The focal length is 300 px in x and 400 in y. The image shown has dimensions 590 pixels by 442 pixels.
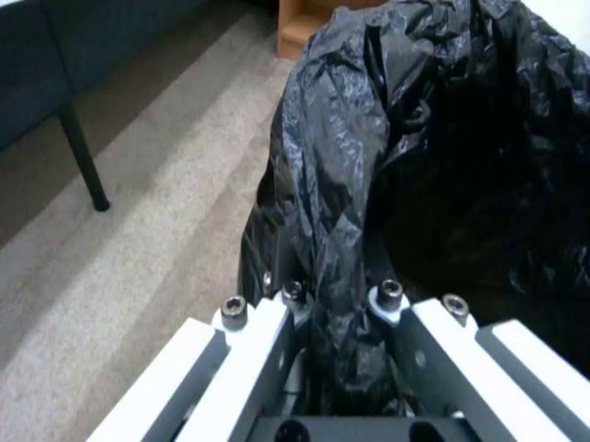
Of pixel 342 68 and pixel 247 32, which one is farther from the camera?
pixel 247 32

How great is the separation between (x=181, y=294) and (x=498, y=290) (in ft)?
1.521

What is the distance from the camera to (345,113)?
0.117 metres

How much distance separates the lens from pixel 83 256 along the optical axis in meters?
0.542

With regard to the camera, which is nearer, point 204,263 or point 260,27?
point 204,263

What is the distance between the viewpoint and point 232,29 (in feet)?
3.684

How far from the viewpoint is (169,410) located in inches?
2.56

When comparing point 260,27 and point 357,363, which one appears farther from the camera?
point 260,27

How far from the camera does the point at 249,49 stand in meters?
1.052

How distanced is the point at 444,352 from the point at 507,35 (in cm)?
14.9

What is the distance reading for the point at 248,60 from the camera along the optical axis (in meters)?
1.006

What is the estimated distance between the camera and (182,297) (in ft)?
1.706

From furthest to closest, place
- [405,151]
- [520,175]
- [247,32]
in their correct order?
1. [247,32]
2. [520,175]
3. [405,151]

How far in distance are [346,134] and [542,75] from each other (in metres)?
0.128

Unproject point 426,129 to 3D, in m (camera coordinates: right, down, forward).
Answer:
(0.068, -0.034, 0.153)

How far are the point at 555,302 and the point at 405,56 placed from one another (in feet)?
0.586

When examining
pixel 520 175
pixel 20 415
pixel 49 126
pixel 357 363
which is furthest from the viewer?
pixel 49 126

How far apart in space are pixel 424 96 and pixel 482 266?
0.126 metres

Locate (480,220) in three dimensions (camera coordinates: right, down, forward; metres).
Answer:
(0.129, 0.001, 0.206)

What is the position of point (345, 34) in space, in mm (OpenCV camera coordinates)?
(23, -62, 134)

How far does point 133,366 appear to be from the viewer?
0.451m

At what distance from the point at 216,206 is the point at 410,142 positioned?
0.541m

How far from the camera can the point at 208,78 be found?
91.9 cm
